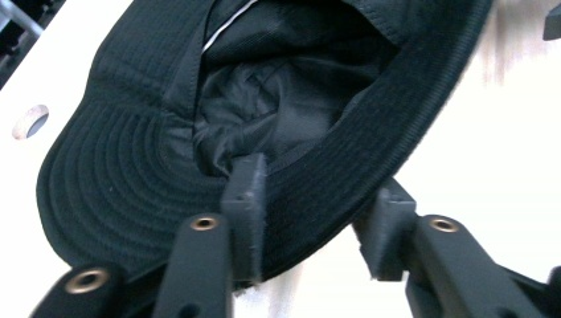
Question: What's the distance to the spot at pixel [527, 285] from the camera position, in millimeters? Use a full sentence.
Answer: The photo places the spot at pixel [527, 285] at a depth of 60 millimeters.

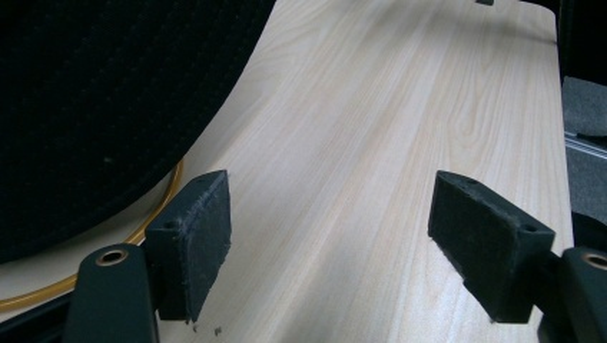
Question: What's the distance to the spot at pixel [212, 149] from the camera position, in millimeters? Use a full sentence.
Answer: The photo places the spot at pixel [212, 149] at a depth of 215 millimeters.

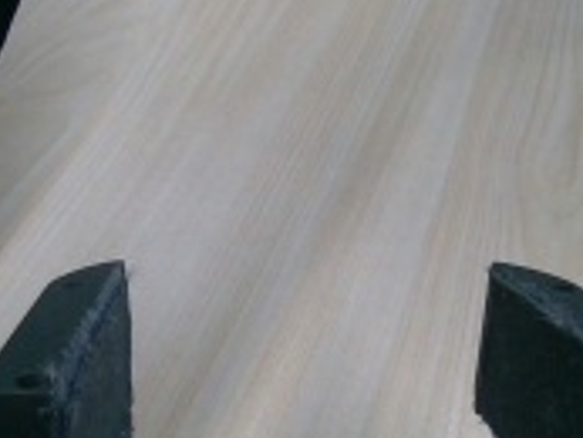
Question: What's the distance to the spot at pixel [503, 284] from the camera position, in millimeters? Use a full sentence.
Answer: The photo places the spot at pixel [503, 284] at a depth of 97 millimeters.

